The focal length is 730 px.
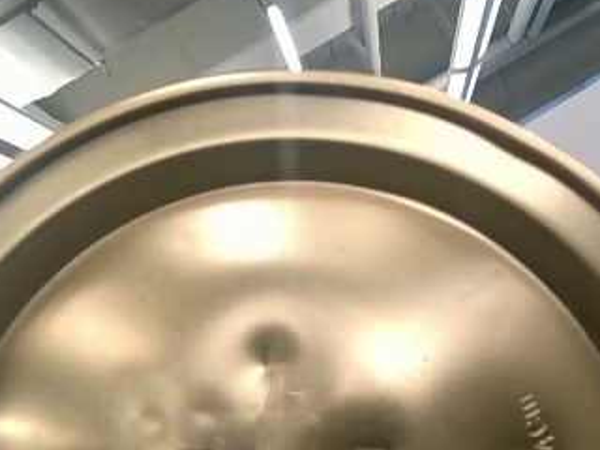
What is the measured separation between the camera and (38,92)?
2851 millimetres

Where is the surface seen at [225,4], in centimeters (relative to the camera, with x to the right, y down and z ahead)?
(-27.9, -84.4, 294.3)

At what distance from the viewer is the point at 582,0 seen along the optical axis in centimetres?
394.8

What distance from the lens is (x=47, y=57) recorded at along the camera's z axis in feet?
8.87

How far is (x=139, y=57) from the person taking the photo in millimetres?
3073

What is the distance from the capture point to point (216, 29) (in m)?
3.07

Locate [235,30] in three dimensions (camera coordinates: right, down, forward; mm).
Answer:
(-260, -793, 3130)

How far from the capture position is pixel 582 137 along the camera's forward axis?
476 mm

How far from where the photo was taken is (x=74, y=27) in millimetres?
2630

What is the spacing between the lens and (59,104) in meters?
3.19

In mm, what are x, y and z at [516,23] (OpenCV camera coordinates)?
(1137, -1052, 3854)

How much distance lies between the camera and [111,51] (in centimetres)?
280.5
